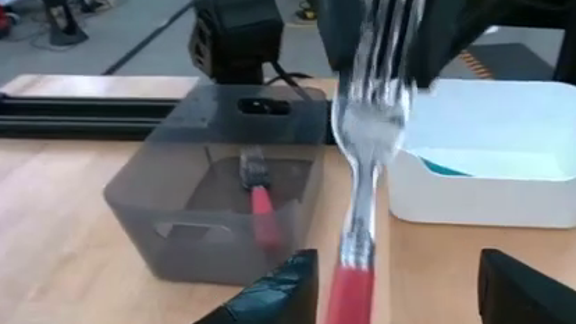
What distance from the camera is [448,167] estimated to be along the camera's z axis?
45.3 cm

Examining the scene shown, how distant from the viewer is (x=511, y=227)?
378 mm

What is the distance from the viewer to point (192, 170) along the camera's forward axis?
18.26 inches

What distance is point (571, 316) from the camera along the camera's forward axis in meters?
0.06

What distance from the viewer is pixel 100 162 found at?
53.4 centimetres

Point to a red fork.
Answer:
(259,210)

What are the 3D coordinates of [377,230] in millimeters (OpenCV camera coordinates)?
(80, 61, 393)

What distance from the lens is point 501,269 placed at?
0.279 feet

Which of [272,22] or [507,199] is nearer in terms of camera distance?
[507,199]

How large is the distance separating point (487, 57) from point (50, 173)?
9.205ft

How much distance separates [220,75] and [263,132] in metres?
0.07

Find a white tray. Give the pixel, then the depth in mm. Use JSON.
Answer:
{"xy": [504, 152], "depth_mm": 460}

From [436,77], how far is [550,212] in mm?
287

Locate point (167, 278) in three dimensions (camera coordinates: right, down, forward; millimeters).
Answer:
(-94, 93, 368)

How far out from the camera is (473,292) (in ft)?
1.06

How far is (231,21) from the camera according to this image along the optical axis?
1.499ft

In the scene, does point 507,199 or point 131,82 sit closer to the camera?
point 507,199

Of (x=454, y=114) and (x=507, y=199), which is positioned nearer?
(x=507, y=199)

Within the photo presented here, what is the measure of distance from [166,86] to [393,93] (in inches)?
22.09
